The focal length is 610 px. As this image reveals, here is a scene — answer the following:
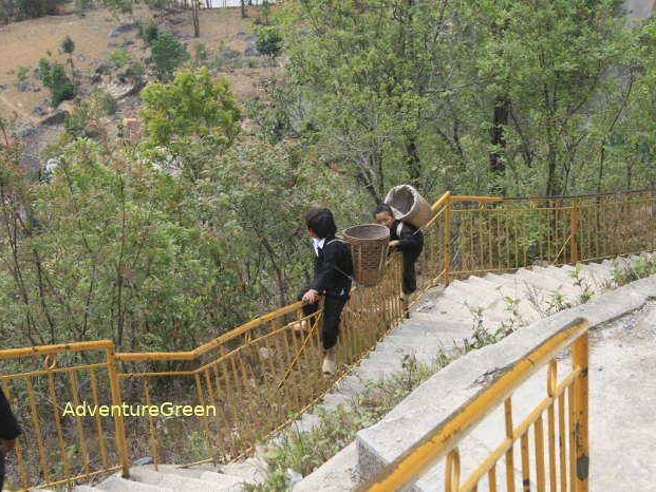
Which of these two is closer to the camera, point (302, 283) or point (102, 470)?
point (102, 470)

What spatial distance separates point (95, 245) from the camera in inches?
261

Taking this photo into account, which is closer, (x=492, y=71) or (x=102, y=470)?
(x=102, y=470)

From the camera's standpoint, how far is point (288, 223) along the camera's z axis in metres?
7.74

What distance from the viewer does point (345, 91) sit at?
1240 centimetres

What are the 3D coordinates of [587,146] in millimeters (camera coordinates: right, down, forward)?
(6569, -2523, 15345)

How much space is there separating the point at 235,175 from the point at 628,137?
5460mm

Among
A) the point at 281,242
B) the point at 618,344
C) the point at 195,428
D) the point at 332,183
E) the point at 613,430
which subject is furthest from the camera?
the point at 332,183

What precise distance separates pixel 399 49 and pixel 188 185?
6006 millimetres

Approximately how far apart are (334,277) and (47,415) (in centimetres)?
424

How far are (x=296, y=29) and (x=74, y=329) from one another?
8.76m

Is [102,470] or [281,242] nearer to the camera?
[102,470]

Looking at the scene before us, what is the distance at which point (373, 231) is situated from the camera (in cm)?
622

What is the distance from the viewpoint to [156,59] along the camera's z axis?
61.9 metres

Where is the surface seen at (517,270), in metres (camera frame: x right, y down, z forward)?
(2.86, 0.38, 9.18)

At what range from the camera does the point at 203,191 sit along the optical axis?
7749mm

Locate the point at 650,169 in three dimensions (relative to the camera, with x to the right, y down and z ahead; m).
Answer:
(6.57, -1.56, 12.38)

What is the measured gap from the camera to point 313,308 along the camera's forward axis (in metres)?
5.69

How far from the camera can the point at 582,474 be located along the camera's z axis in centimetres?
242

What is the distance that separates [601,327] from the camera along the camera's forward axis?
15.0 ft

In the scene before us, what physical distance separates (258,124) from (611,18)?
8.90 meters

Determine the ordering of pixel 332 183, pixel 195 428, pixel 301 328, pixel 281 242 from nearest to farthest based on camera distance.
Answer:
1. pixel 301 328
2. pixel 195 428
3. pixel 281 242
4. pixel 332 183

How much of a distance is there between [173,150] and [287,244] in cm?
359
